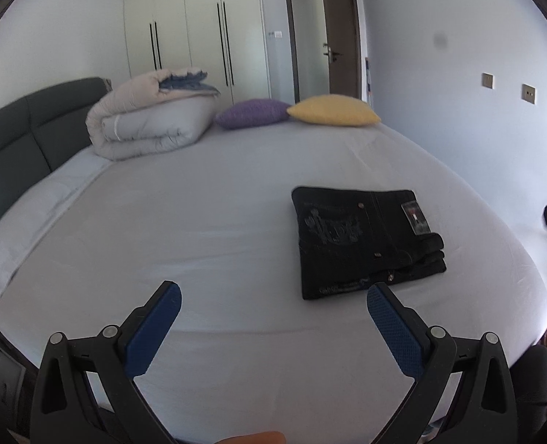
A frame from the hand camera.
The offset in depth of the spot at [390, 156] relative to the spot at [285, 225] is 21.3cm.
Comparing the spot at [132, 224] and the spot at [464, 209], the more distant object is the spot at [132, 224].
A string stretched from the spot at [340, 88] to the spot at [285, 225] would measure 248.6cm.
The Euclidean distance from the spot at [314, 340] to the spot at [132, 224] measures 50.4cm.
Between the spot at [375, 337] and the spot at [340, 88], the one closer to the camera is the spot at [375, 337].
